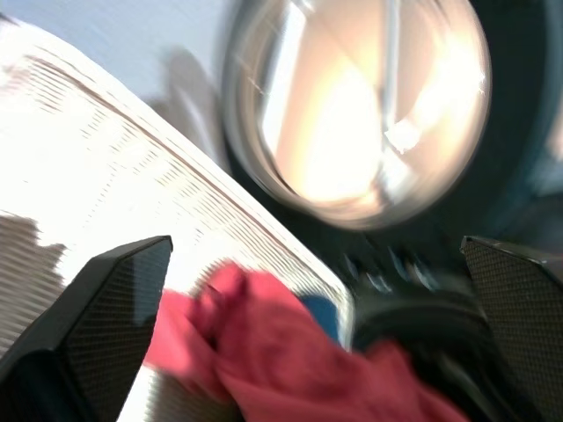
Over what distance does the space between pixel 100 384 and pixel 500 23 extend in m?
0.37

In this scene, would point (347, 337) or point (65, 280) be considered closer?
point (65, 280)

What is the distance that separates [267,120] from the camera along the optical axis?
384 mm

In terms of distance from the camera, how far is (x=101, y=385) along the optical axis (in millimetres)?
72

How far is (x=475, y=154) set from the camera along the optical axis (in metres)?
0.32

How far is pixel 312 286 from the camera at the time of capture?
0.43m

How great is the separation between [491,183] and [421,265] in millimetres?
120

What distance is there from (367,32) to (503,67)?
134 mm

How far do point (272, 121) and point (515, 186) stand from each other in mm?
248

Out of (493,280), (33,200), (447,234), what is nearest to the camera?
(493,280)

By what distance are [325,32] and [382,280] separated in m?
0.30

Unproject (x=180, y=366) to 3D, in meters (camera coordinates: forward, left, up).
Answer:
(0.288, 0.083, -0.128)

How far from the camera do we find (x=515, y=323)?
81 millimetres

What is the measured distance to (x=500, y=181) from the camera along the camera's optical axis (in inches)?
12.53

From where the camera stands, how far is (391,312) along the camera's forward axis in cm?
43.0

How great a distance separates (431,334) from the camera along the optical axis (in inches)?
15.24

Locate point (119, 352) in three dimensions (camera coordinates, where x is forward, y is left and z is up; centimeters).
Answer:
(7.9, 3.7, -3.2)

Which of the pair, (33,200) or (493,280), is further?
(33,200)

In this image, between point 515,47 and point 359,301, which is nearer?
point 515,47

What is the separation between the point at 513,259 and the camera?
0.267 ft

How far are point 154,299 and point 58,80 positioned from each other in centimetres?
21.5

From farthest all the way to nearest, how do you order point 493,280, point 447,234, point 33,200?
1. point 447,234
2. point 33,200
3. point 493,280

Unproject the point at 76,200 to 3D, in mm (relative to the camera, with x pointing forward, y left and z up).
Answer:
(275, 163, 11)
